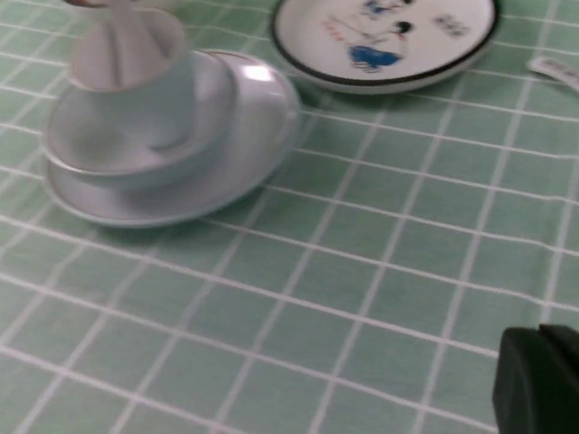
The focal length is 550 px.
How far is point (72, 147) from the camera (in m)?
0.382
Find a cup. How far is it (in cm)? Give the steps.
Position in the image: (146, 107)
Endpoints: (88, 97), (193, 66)
Size in the image = sqrt((193 - 88)^2 + (97 - 66)^2) = 109 px
True size ≈ 6.5 cm
Depth = focal length * true size / size in the image = 550 * 6.5 / 109 = 32.8 cm
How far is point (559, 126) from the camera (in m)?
0.387
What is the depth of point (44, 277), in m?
0.337
